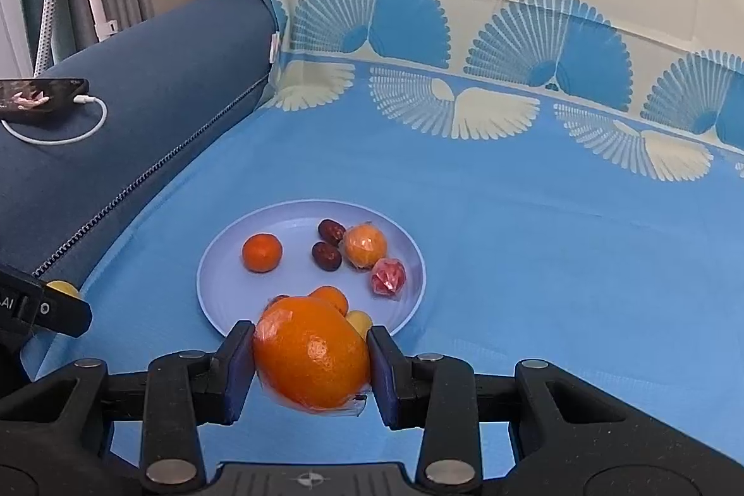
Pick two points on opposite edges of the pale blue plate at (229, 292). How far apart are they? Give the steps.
Actual span ≈ 19.8 cm
Edge pixels: (198, 267), (424, 266)
Span in the image = sqrt((424 - 198)^2 + (267 - 266)^2) = 226 px
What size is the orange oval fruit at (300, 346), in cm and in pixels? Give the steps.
Actual span ≈ 3.5 cm
Edge pixels: (265, 311), (352, 398)
Span in the image = sqrt((352 - 265)^2 + (398 - 311)^2) = 123 px
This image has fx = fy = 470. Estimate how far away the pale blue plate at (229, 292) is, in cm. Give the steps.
Depth = focal length * actual span / span in the image = 470 * 19.8 / 226 = 41.2 cm
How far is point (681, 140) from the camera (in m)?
0.559
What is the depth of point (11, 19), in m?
0.900
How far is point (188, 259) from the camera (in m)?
0.450
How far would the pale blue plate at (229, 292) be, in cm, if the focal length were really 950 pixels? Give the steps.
Depth = focal length * actual span / span in the image = 950 * 19.8 / 226 = 83.2 cm
